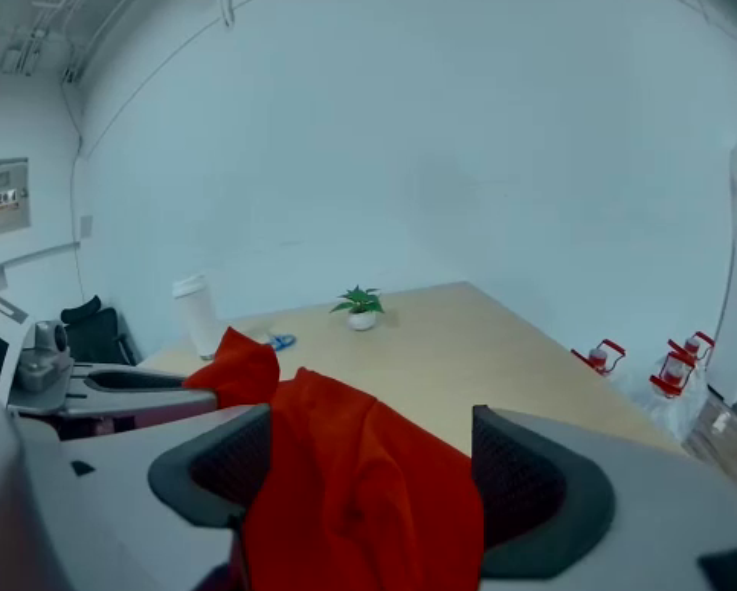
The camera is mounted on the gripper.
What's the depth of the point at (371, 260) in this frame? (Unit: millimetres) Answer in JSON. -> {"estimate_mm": 763}
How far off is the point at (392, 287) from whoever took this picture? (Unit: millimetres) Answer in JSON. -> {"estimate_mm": 777}
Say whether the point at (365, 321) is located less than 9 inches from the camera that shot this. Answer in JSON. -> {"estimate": false}
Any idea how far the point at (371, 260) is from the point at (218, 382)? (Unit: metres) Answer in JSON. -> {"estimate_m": 0.649}
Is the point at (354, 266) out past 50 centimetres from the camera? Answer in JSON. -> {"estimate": true}
